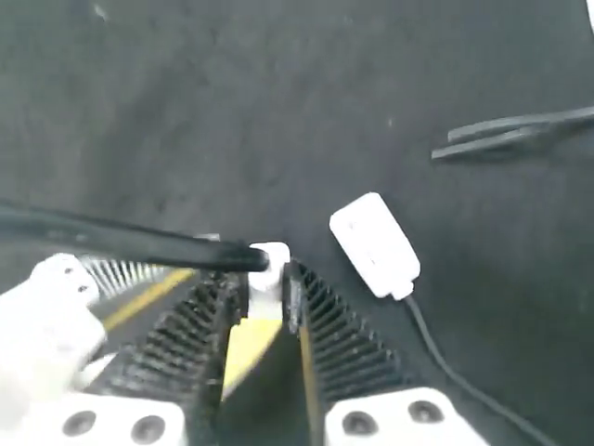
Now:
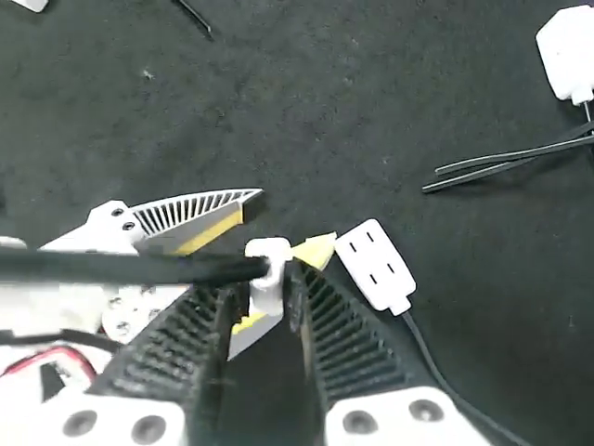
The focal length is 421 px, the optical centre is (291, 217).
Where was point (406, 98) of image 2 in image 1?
[417, 40]
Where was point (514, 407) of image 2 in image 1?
[518, 388]
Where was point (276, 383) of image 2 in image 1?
[269, 366]
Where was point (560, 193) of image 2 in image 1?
[587, 158]
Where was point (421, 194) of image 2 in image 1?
[430, 161]
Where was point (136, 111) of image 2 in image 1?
[93, 59]
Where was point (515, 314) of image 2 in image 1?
[526, 293]
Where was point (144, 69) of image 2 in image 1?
[96, 6]
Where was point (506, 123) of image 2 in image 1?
[532, 73]
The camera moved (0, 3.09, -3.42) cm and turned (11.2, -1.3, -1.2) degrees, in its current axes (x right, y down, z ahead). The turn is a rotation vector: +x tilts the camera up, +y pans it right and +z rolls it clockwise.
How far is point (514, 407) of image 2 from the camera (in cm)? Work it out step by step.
Match in image 1: (518, 388)
Lens distortion: small
With the camera's turn undone = (518, 388) rotated by (-11.2, 1.3, 1.2) degrees = (552, 503)
Disparity in y = 503 - 407 = 96 px
Pixels from centre = 503 - 217 = 286 px
Depth = (focal length * move down - pixels from centre * move ahead) / disparity = (421 * 3.09 - 286 * (-3.42)) / 96 = (1300.89 - (-978.12)) / 96 = 2279.01 / 96 = 23.7 cm
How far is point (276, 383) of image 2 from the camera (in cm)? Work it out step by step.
Match in image 1: (269, 366)
Lens distortion: small
With the camera's turn undone = (269, 366) rotated by (-11.2, 1.3, 1.2) degrees = (273, 466)
Disparity in y = 466 - 383 = 83 px
Pixels from centre = 466 - 217 = 249 px
Depth = (focal length * move down - pixels from centre * move ahead) / disparity = (421 * 3.09 - 249 * (-3.42)) / 83 = (1300.89 - (-851.58)) / 83 = 2152.47 / 83 = 25.9 cm
